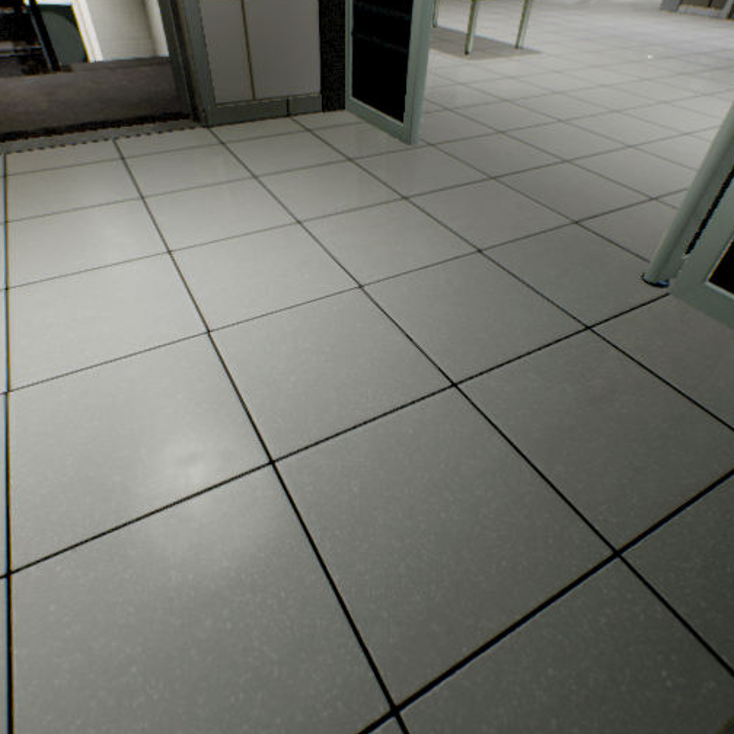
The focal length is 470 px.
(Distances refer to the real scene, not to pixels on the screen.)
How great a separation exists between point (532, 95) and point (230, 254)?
9.29ft

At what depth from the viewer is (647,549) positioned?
92 cm

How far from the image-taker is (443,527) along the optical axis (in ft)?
3.05

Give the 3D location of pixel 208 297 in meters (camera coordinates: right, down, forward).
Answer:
(-0.50, -0.22, 1.45)

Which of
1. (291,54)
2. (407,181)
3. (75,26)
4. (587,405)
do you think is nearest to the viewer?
(587,405)

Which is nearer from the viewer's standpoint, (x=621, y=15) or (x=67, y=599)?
(x=67, y=599)

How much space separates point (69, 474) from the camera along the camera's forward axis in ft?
3.22

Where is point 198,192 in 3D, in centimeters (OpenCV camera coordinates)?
(-73, -76, 199)

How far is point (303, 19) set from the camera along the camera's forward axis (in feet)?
8.27

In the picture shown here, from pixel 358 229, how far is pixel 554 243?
742mm

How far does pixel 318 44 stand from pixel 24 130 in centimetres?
171

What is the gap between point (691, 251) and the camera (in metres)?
1.45

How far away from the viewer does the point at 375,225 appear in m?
1.83

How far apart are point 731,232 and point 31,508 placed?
187 centimetres

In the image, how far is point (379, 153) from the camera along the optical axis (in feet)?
7.85

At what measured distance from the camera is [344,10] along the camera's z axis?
257 cm

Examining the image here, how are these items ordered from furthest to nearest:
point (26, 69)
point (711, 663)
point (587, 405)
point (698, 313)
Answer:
1. point (26, 69)
2. point (698, 313)
3. point (587, 405)
4. point (711, 663)

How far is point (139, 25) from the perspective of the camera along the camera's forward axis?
6853 mm

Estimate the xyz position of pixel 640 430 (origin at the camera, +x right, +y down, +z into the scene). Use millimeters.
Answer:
(648, 149, 1128)

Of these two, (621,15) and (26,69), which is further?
(621,15)

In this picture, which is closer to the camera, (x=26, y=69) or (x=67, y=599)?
(x=67, y=599)

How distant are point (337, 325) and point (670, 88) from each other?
3.86 meters

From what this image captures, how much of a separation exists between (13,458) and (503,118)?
3.05 metres
